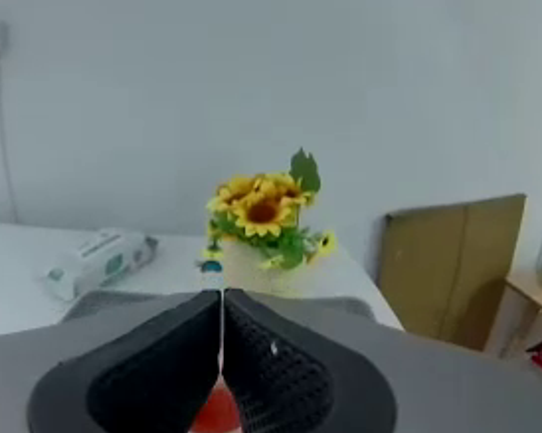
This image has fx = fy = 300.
The camera sees the surface at 463,119 at a depth of 84.6 cm.
The camera sees the surface at 256,143 at a depth of 73.8 cm.
The camera sees the surface at 167,254 at a depth of 56.3 cm.
The camera sees the surface at 479,16 at a depth of 73.7 cm.
The camera sees the surface at 40,178 at a depth of 66.6 cm.
The camera sees the surface at 6,78 at a depth of 54.6 cm.
Going straight from the surface at 6,78 to the surface at 479,16 covers 144.0 cm.
